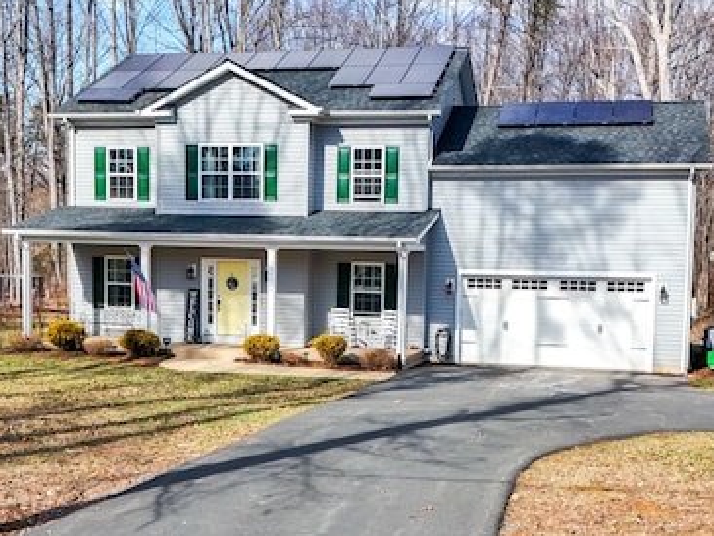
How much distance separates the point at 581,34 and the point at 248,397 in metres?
28.3

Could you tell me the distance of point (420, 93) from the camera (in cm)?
1833

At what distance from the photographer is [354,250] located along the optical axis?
17.8 meters

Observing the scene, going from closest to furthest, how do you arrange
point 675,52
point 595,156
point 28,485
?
point 28,485 → point 595,156 → point 675,52

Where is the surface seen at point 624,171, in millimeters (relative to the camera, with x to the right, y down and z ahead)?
(5555, -1994, 16861)

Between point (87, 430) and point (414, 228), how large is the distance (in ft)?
28.0

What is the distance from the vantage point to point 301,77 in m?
20.4

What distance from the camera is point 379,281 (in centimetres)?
1823

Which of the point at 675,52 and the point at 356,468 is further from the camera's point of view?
the point at 675,52

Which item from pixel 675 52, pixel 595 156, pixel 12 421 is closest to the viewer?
pixel 12 421

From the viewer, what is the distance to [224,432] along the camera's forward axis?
10.2 m

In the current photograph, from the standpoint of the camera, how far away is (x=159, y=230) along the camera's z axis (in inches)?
700

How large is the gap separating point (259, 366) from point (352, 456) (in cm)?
772

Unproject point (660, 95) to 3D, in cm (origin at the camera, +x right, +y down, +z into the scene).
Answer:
(913, -520, 2452)

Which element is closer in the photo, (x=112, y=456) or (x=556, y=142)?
(x=112, y=456)

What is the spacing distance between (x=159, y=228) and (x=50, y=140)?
41.3 feet

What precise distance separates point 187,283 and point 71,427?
8814 mm

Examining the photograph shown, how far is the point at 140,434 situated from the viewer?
1014cm

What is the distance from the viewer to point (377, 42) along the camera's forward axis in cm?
3358

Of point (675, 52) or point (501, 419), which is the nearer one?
point (501, 419)

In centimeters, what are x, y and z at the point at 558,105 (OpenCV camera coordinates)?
(485, -393, 1961)

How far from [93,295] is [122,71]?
633 centimetres

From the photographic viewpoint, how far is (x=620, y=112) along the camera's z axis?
18756 millimetres
